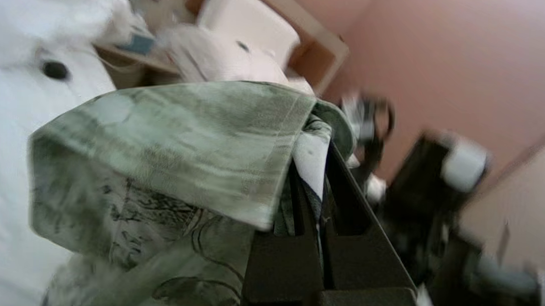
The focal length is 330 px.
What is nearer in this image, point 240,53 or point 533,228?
point 240,53

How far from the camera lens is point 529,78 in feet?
6.816

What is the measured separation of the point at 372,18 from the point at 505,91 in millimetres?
1111

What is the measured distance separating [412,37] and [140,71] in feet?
6.548

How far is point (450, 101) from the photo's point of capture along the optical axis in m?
2.329

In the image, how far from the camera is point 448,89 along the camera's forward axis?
233.4 centimetres

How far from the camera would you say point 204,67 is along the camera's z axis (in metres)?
1.510

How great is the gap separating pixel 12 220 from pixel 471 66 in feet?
8.551

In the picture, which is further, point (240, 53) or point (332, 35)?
point (332, 35)

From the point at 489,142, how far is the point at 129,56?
2.291 meters

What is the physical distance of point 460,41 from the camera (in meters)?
2.277

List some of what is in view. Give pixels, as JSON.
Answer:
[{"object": "shirt", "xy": [168, 168]}]

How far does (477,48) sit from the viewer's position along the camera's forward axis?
222.3cm

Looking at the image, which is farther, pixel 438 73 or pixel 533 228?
pixel 533 228

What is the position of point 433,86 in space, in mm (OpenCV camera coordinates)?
(1191, -491, 2381)

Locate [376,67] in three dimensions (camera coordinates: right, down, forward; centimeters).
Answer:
(83.5, -68.9, 260.5)

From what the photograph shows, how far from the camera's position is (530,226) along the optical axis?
9.882 feet

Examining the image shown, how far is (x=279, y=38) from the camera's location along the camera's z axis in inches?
83.53
